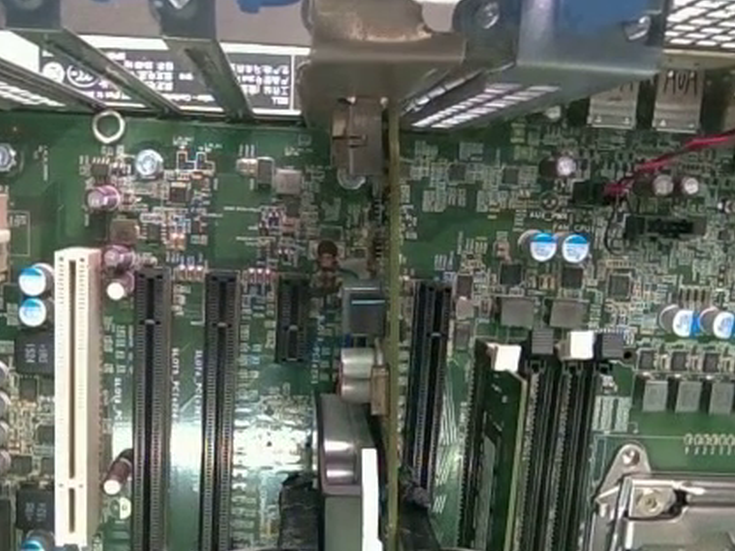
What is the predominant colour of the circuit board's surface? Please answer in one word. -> Green
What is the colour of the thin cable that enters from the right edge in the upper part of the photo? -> The thin cable is red.
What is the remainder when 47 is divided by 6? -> The remainder is 5.
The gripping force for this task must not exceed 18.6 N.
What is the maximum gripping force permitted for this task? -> 18.6 N
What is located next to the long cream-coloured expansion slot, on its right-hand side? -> Long black expansion slots are located to the right of the cream-coloured slot.
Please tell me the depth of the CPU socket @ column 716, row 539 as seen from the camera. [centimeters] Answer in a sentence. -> It's roughly 22.7 cm from the lens.
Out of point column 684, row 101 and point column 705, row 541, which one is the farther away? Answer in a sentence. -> Point column 705, row 541 lies farther out.
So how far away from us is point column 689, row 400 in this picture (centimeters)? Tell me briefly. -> About 22.0 cm.
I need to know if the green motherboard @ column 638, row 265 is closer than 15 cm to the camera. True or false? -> false
